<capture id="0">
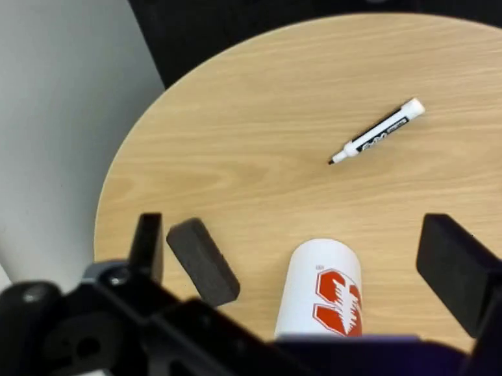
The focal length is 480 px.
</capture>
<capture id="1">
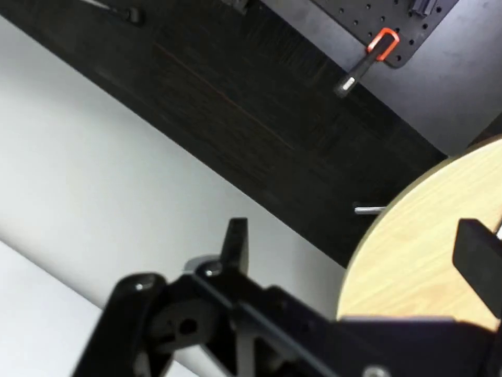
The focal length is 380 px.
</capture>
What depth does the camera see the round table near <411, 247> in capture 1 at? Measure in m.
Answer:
Estimated at 0.62 meters.
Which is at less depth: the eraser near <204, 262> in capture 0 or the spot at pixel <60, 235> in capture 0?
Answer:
The eraser near <204, 262> in capture 0, by the look of it.
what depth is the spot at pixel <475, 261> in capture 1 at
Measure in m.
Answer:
Looks like 0.14 meters.
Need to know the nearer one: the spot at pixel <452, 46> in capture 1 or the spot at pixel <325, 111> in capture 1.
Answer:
The spot at pixel <452, 46> in capture 1 is in front.
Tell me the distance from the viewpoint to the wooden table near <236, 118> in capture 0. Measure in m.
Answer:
That's 0.58 meters.
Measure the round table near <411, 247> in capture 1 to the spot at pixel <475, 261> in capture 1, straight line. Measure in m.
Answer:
approx 0.52 meters
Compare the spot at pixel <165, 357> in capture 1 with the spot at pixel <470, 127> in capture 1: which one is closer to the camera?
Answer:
the spot at pixel <165, 357> in capture 1
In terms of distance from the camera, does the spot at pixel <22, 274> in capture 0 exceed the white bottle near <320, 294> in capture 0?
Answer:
Yes.
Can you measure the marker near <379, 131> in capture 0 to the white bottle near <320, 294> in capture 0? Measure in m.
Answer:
Roughly 0.19 meters in a straight line.
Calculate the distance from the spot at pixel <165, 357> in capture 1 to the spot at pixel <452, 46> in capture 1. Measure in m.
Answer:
Estimated: 0.55 meters.
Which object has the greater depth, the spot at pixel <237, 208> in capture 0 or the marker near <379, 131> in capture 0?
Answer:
The spot at pixel <237, 208> in capture 0 is farther.
